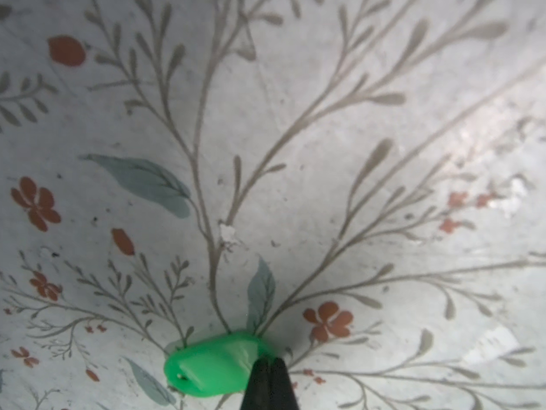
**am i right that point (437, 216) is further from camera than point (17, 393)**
No.

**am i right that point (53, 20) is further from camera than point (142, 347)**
No.

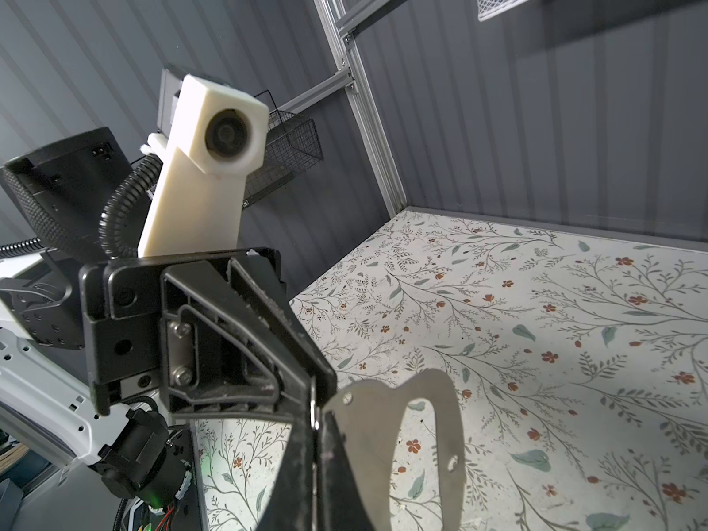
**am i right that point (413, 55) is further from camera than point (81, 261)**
Yes.

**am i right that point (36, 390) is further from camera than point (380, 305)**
No.

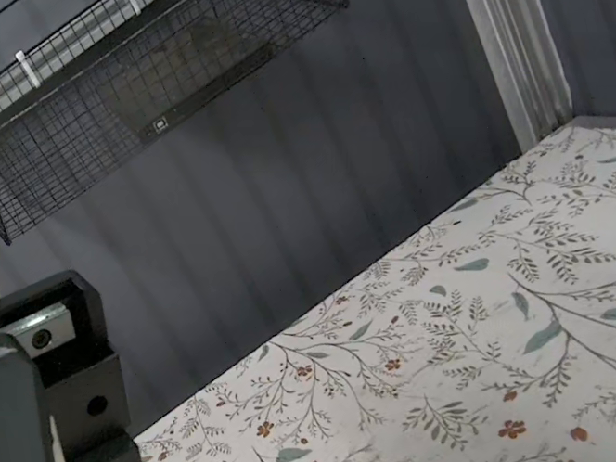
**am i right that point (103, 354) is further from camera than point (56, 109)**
No.

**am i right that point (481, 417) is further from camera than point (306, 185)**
No.

